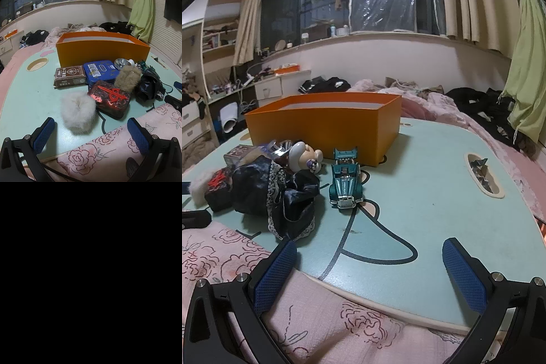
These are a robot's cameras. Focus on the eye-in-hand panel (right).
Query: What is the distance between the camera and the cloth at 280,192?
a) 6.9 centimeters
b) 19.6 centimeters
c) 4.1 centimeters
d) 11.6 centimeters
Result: d
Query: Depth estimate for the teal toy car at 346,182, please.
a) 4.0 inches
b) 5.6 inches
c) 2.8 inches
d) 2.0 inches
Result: b
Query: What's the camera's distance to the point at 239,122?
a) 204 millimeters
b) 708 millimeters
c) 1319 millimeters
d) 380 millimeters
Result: c
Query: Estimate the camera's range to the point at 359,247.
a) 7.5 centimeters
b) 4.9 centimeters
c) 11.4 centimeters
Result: c
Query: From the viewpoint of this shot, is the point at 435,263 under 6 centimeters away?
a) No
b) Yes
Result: a
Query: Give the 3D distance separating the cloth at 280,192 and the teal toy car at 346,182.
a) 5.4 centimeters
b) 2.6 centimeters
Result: a
